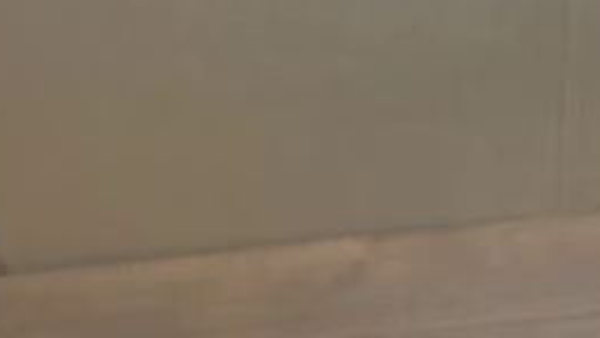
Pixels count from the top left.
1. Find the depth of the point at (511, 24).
72.6 cm.
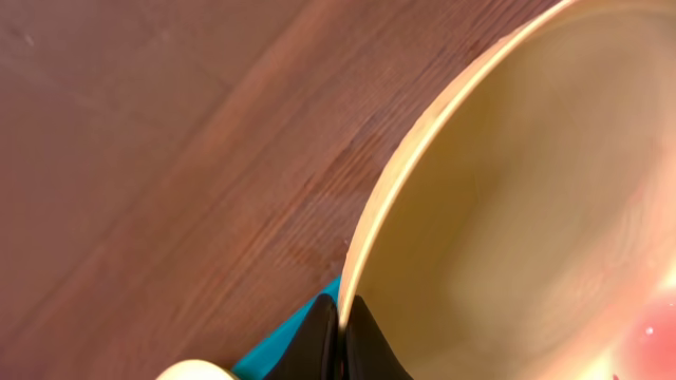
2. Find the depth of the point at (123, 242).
58.9 cm.
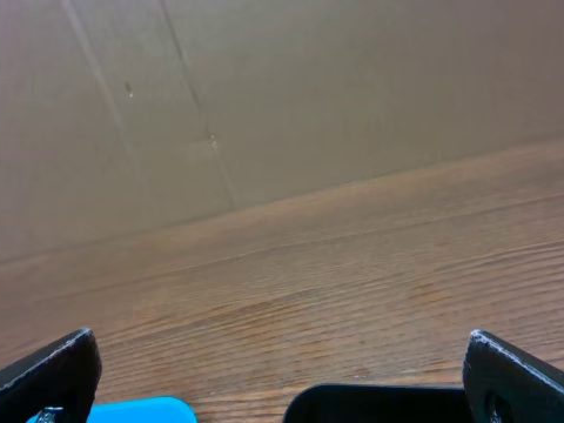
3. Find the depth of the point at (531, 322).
29.8 cm.
